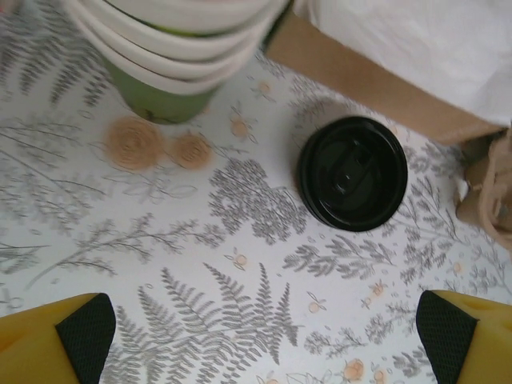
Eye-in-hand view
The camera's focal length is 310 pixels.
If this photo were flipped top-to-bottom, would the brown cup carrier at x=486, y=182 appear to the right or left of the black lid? right
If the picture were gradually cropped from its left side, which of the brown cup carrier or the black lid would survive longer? the brown cup carrier
